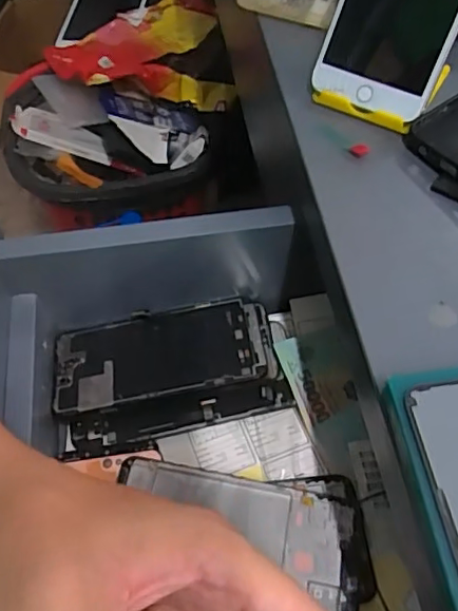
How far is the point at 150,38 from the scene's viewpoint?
3.060 feet

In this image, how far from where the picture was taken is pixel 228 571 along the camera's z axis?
20.5 cm

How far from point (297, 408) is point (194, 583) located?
0.232 metres

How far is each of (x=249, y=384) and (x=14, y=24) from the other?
4.461 ft

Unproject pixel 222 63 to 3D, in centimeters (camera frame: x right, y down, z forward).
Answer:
(-1.1, -37.8, 91.8)

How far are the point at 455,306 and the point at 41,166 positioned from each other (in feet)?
2.447

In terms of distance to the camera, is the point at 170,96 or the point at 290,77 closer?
the point at 290,77

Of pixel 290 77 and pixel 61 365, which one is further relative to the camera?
pixel 61 365

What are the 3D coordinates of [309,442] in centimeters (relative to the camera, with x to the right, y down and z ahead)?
(5.6, 9.5, 42.0)

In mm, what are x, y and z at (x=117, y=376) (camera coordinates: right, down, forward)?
(-82, 51, 440)

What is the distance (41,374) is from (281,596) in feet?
0.902

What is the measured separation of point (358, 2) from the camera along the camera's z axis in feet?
1.190

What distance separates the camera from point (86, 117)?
0.861 metres

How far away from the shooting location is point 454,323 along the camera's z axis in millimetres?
304

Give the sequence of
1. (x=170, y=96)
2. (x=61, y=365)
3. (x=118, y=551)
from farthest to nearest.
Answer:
(x=170, y=96) → (x=61, y=365) → (x=118, y=551)

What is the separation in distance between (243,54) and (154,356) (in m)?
0.633

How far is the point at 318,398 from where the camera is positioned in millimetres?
430

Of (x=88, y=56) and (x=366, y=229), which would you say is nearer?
(x=366, y=229)

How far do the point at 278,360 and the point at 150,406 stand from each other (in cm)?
9.6

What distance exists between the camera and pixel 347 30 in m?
0.368

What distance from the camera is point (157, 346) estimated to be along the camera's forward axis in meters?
0.451

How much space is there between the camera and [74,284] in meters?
0.427

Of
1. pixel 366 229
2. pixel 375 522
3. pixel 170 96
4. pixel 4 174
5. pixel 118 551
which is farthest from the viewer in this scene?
pixel 4 174
